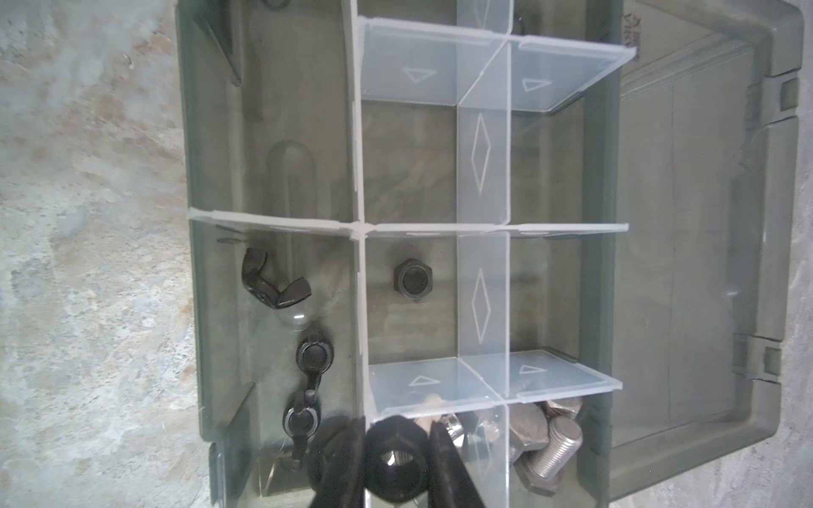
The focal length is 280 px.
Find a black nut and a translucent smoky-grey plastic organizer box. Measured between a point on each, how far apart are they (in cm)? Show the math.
Black nut: at (413, 274), depth ≈ 17.0 cm
Translucent smoky-grey plastic organizer box: at (396, 131), depth ≈ 16.7 cm
Offset in the image plane ≈ 7.9 cm
Depth offset = 17.0 − 16.7 = 0.3 cm
Distance = √(offset in the image plane² + depth offset²) = √(7.9² + 0.3²) = 7.9 cm
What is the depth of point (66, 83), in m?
0.137
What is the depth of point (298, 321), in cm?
16.2
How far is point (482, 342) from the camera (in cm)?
15.0
